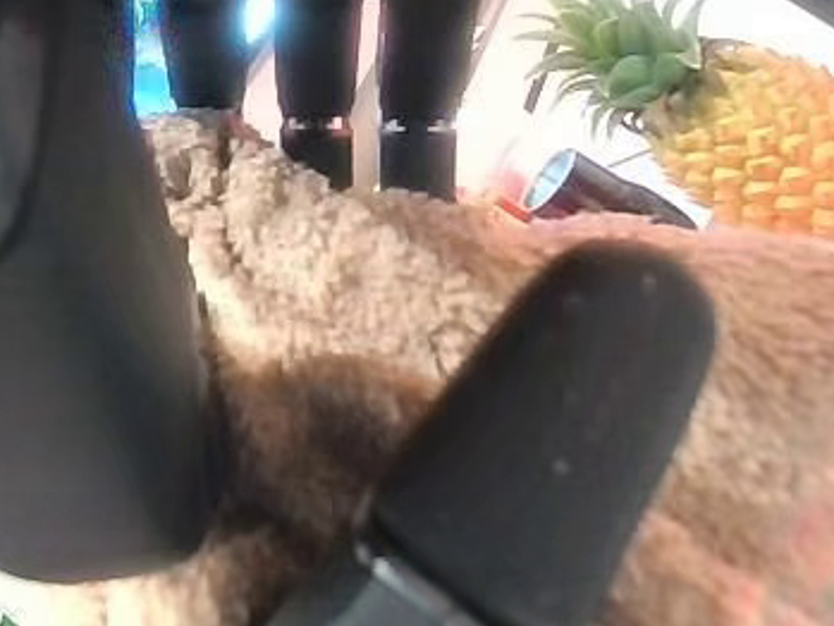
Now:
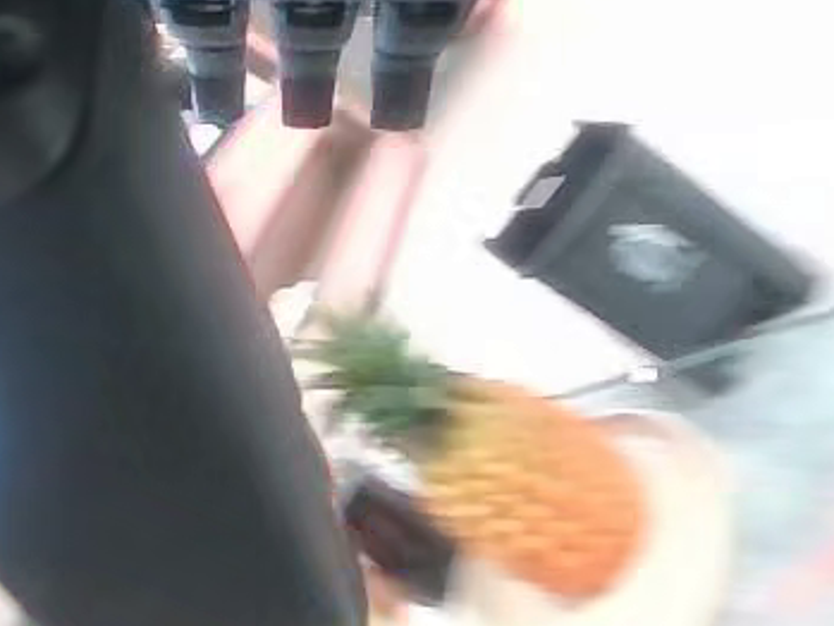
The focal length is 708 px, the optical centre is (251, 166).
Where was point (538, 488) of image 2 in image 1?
[799, 151]
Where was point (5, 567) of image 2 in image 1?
on the gripper
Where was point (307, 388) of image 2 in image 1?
[538, 71]
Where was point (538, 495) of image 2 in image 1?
[798, 158]
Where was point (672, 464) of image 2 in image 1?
out of view
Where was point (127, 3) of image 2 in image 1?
on the gripper
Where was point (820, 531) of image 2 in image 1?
out of view
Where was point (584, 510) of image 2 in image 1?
out of view
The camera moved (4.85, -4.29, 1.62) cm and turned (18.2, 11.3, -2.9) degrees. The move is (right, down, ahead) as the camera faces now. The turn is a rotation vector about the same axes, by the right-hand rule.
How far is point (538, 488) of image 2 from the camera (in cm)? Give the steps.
In image 1: (799, 151)
Lens distortion: small
Without the rotation = (799, 151) rotated by (-18.2, -11.3, 2.9) degrees = (617, 394)
Parallax in y = 394 - 488 = -94 px
Pixels from centre = 394 - 166 = 228 px
Depth = (focal length × move down - pixels from centre × move ahead) / parallax = (708 × (-4.29) - 228 × 1.62) / (-94) = (-3037.32 - 369.36) / (-94) = -3406.68 / (-94) = 36.2 cm
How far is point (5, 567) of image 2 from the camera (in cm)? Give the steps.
In image 1: it moves with the camera, so can't triangulate
Depth by eye ≈ 7.2 cm
